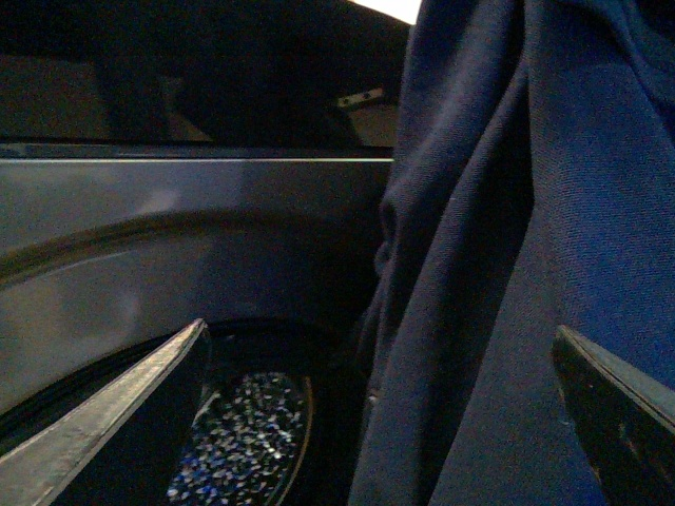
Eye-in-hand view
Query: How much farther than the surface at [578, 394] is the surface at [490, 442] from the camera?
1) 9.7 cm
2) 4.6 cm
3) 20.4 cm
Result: 2
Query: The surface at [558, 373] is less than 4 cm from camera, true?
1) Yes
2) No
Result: 2
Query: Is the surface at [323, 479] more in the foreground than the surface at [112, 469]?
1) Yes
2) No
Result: 2
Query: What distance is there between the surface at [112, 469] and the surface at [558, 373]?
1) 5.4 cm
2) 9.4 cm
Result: 2
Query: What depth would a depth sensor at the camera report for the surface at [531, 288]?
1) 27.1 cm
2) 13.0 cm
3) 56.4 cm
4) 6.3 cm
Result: 2
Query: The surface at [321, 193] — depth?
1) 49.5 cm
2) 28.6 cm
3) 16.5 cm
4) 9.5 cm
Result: 2
